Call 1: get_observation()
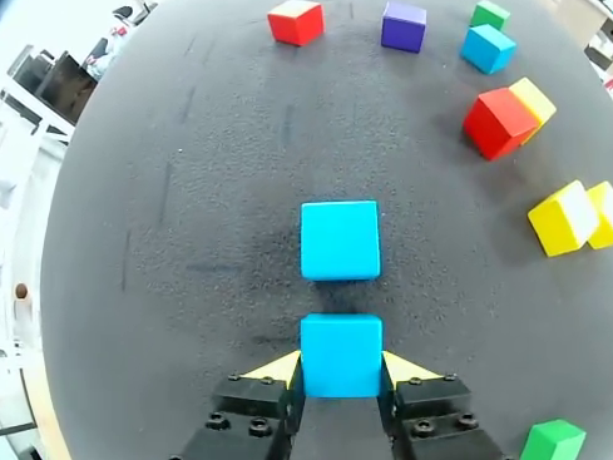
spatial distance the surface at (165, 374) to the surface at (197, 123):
168 mm
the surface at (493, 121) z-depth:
110 mm
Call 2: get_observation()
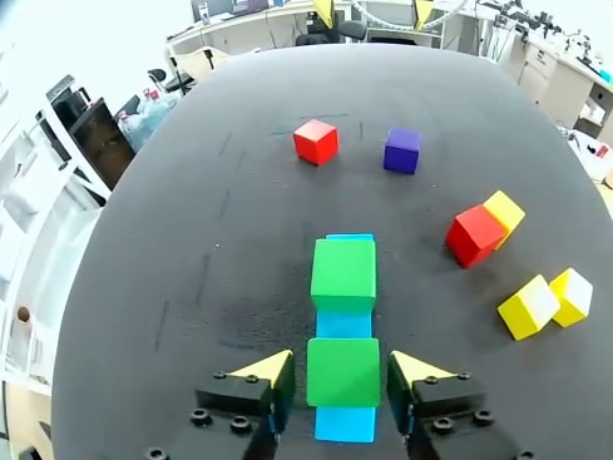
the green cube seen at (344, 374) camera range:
100 mm
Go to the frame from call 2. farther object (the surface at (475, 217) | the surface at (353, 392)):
The surface at (475, 217)
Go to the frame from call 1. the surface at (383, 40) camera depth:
158 mm
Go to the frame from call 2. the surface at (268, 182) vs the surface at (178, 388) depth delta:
100 mm
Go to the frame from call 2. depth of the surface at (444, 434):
51 mm
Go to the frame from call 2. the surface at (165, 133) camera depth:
370 mm
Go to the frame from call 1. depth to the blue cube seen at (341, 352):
95 mm
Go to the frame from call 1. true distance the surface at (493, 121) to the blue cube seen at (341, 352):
141 mm
